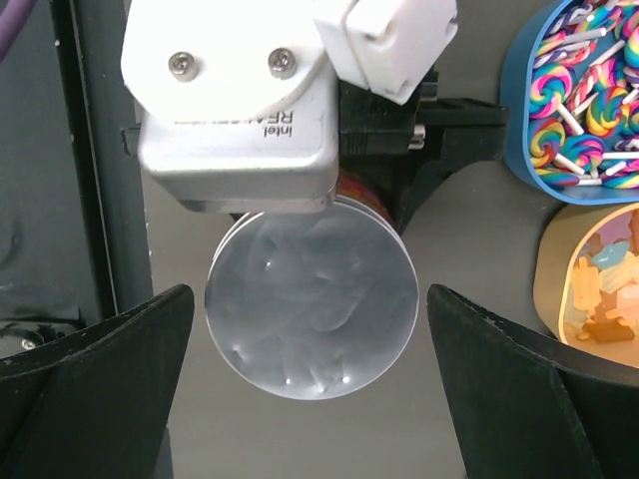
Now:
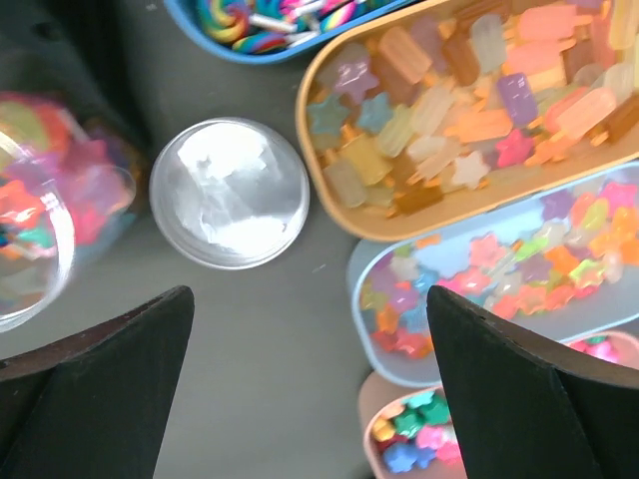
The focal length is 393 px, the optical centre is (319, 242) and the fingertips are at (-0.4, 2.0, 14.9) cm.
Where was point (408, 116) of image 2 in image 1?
[634, 266]
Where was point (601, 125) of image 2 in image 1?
out of view
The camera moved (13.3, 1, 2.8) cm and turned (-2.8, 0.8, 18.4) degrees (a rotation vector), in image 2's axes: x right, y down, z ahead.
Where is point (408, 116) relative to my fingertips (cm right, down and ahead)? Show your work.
Same point in image 1: (634, 266)
Lens distortion: small
With the camera's turn undone = (634, 266) rotated by (2.8, -0.8, -18.4) degrees = (615, 148)
Shift in x = 615 - 408 = 207 px
Pixels from centre = 615 - 319 = 296 px
Depth = (focal length * move right - pixels from centre * move ahead) / shift = (393 * 13.3 - 296 * 2.8) / 207 = (5226.9 - 828.8) / 207 = 4398.1 / 207 = 21.2 cm
Right of the camera = (x - centre x) * depth / focal length = (408 - 319) * 21.2 / 393 = 4.8 cm
Down from the camera = (y - centre y) * depth / focal length = (116 - 242) * 21.2 / 393 = -6.8 cm
Offset = (right, down, depth) - fingertips = (4.8, -6.8, 21.2) - (-0.4, 2.0, 14.9) = (5.2, -8.8, 6.3) cm
Would closing now pinch that exact spot? no
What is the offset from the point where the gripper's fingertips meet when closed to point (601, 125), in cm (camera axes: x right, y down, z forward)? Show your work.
Same point in image 1: out of view, so can't triangulate
Depth ≈ 20.3 cm
Right of the camera ≈ 14.8 cm
Down from the camera ≈ -6.2 cm
Offset = (right, down, depth) - fingertips = (14.8, -6.2, 20.3) - (-0.4, 2.0, 14.9) = (15.2, -8.2, 5.4) cm
Would closing now pinch that exact spot? no
